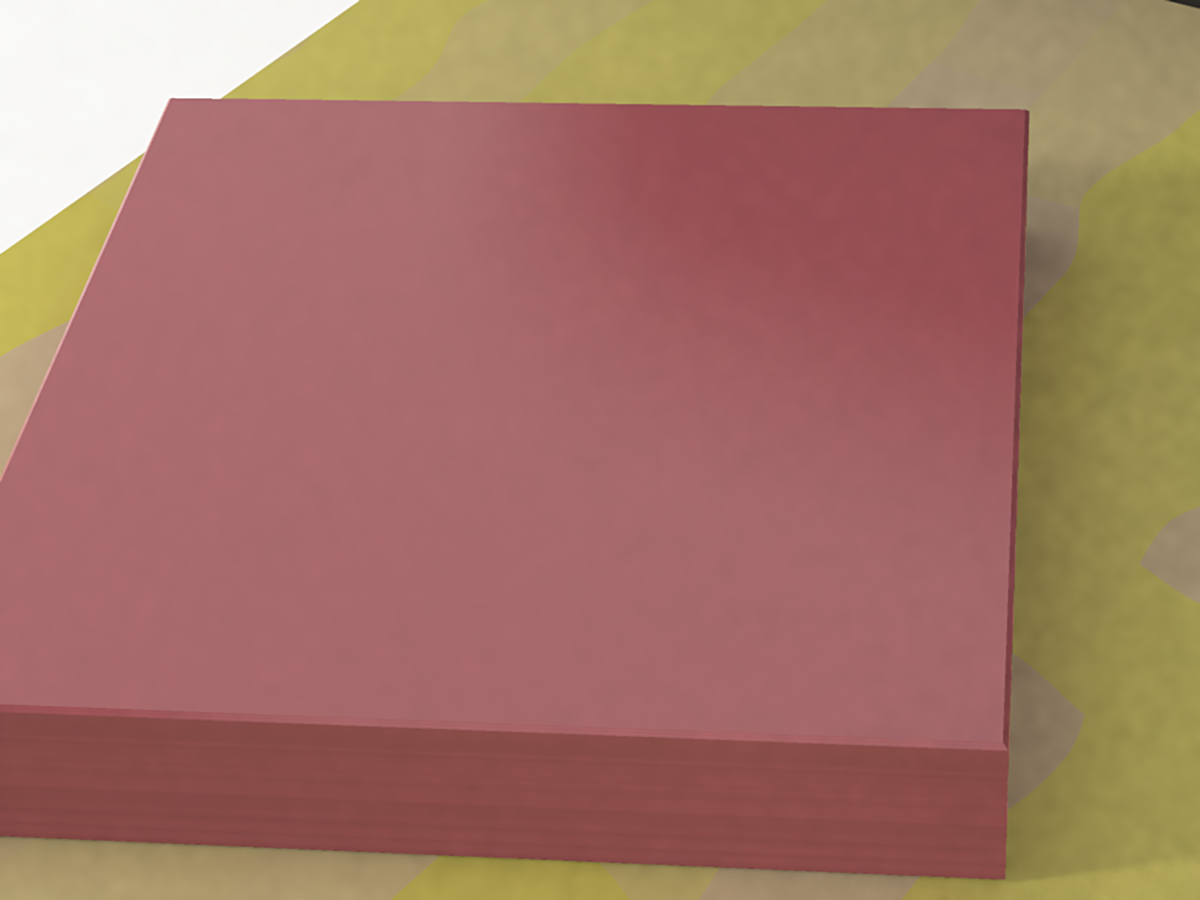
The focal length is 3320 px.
The segment joining pixel 482,735 and the box at 532,490 has a length of 2.2 in.
In camera coordinates, the box at 532,490 has a depth of 20.1 in.
Comparing pixel 1132,341 and pixel 823,862, the more distant object is pixel 1132,341.
The estimated depth of pixel 772,687 from the camera is 18.5 in.
A string stretched from pixel 772,687 to pixel 53,702 would measure 4.1 in.
Looking through the camera, pixel 482,735 is about 18.4 in away.
The depth of pixel 245,348 is 21.6 in.
